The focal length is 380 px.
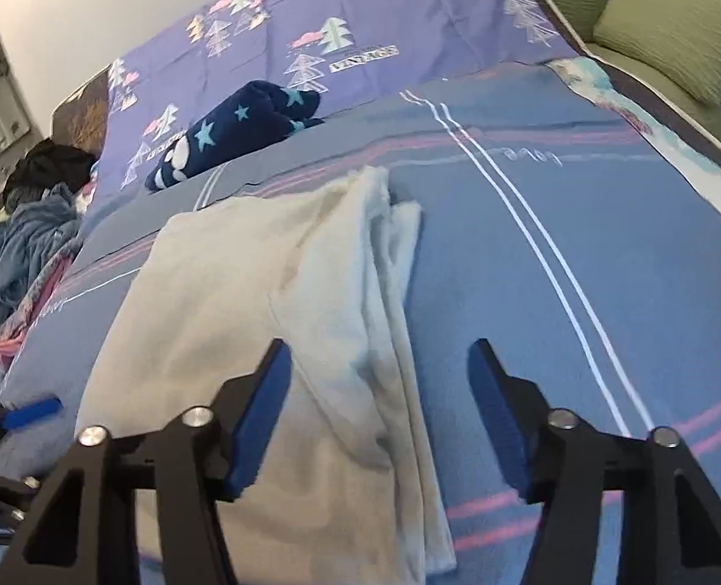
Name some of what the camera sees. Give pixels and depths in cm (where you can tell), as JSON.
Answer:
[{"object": "purple tree-print sheet", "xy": [377, 14], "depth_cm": 81.3}, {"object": "cream-white garment", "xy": [203, 319]}]

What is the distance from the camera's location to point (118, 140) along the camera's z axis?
105.5 cm

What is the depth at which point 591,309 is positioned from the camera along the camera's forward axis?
18.2 centimetres

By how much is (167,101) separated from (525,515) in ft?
4.407

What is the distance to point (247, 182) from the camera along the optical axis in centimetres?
40.9

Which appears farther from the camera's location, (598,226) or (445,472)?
(598,226)

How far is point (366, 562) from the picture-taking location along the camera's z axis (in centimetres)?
11.9

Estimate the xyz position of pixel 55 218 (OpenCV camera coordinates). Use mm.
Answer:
(-951, -193, 863)

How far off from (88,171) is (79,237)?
540mm

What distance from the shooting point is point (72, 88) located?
1.188 m

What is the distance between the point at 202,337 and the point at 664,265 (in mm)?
310

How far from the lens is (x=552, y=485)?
59 millimetres

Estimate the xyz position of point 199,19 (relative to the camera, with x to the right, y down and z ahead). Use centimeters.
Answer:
(-60.1, -95.4, 99.6)

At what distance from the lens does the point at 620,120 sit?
359mm

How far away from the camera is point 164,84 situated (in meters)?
1.027

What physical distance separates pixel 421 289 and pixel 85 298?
1.312ft

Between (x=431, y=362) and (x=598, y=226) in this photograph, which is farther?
(x=598, y=226)

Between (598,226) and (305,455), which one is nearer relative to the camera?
(305,455)
